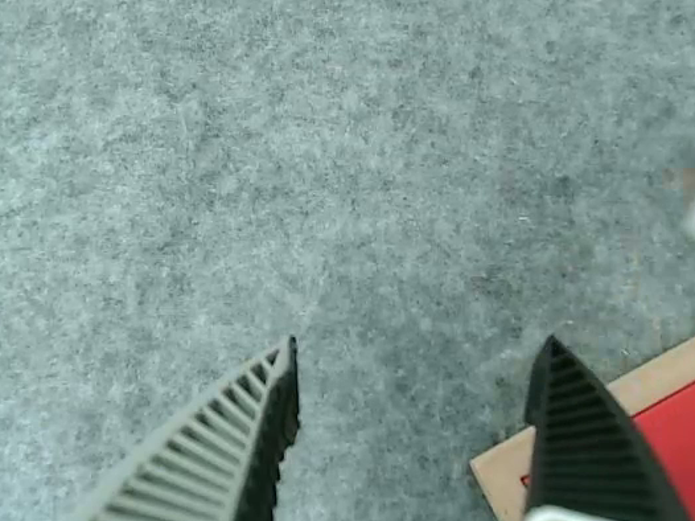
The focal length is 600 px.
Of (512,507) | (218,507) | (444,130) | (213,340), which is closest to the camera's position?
(218,507)

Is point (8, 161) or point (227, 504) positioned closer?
point (227, 504)

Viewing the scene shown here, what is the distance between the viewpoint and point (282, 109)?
0.21 meters

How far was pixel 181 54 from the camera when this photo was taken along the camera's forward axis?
0.704 feet

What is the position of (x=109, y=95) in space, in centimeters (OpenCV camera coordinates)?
(-8.2, -5.6, 21.0)

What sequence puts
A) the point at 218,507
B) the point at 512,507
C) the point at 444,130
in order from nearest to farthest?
the point at 218,507 < the point at 512,507 < the point at 444,130

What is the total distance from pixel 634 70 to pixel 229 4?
0.486 ft

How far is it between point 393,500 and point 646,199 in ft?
0.42

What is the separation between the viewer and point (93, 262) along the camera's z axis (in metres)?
0.19

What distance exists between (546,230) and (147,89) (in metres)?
0.14

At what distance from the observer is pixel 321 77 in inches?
8.38

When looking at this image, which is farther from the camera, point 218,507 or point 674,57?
point 674,57

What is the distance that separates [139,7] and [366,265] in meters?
0.13

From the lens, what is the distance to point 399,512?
0.564 ft

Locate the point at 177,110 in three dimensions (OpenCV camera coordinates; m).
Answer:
(-0.058, -0.051, 0.208)

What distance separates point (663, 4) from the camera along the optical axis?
222 millimetres

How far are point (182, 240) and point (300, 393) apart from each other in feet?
0.20

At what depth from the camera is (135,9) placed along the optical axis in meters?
0.22

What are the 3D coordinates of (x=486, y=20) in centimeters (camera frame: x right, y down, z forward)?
(5.1, -8.8, 22.0)

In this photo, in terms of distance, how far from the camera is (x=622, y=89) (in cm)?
21.2

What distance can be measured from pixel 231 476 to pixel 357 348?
98 millimetres

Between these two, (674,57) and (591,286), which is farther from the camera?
(674,57)

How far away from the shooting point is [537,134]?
0.21 metres
